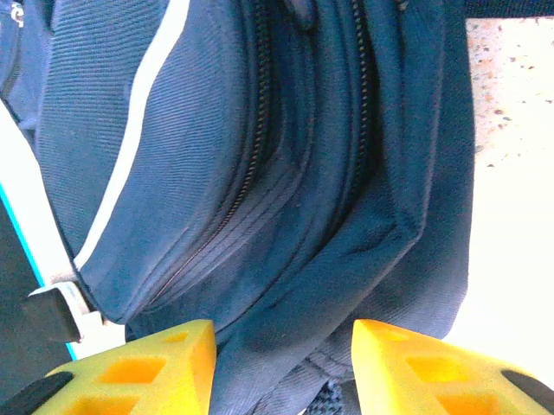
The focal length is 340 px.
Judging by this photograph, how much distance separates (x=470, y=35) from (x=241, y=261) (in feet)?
0.41

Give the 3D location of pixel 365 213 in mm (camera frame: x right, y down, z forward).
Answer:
(31, 1, 122)

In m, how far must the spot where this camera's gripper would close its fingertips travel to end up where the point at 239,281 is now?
0.05

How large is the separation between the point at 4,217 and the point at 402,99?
0.72 metres

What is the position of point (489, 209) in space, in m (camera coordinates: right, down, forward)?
(0.086, -0.001, 0.136)

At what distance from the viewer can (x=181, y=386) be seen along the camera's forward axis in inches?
2.55

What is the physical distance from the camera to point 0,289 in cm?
57.5

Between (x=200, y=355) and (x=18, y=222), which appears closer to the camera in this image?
(x=200, y=355)

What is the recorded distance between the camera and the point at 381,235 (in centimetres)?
11.8

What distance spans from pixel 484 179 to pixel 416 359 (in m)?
0.10

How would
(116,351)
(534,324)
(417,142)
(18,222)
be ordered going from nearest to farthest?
(116,351) → (417,142) → (534,324) → (18,222)

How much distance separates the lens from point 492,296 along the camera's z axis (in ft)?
0.47

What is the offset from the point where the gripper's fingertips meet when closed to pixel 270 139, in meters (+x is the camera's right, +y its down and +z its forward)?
(-0.004, -0.060, 0.029)

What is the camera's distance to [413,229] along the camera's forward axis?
11.2cm

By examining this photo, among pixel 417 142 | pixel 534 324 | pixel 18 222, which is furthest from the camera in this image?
pixel 18 222

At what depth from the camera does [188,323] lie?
8.5cm

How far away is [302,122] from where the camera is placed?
0.12 m

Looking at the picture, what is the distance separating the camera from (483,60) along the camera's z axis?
12.4cm

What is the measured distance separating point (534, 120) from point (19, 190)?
0.61 meters

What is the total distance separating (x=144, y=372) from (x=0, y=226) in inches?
27.44

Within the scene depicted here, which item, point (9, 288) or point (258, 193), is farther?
point (9, 288)

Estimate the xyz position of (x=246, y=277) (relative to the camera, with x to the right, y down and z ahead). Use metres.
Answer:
(-0.013, 0.028, 0.142)

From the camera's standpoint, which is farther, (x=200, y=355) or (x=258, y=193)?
(x=258, y=193)

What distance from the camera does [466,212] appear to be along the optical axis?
12.5 centimetres

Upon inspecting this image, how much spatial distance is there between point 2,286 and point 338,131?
69.4 centimetres

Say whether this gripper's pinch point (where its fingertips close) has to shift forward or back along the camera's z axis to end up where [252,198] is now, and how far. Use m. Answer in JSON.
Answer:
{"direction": "forward", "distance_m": 0.037}

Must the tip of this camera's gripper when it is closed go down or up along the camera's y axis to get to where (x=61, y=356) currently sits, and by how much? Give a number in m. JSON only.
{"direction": "down", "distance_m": 0.235}
